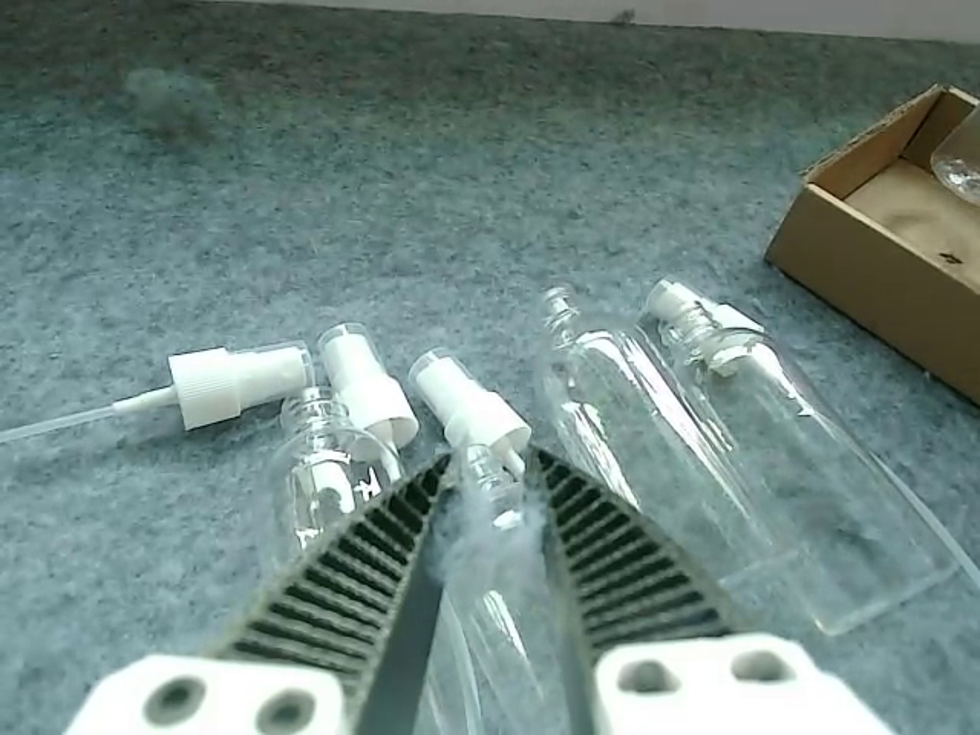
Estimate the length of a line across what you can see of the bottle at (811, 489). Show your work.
Physical span ≈ 13.3 cm
Edge pixels: (652, 291), (900, 601)
Apparent span = √((900 − 652)² + (601 − 291)²) = 397 px
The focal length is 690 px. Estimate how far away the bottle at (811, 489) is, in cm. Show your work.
Depth = focal length × physical span ÷ apparent span = 690 × 13.3 ÷ 397 = 23.1 cm
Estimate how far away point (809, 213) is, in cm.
28.6
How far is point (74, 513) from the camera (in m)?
0.20
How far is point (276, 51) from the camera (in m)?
0.36
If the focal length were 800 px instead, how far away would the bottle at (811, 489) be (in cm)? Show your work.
Depth = focal length × physical span ÷ apparent span = 800 × 13.3 ÷ 397 = 26.8 cm
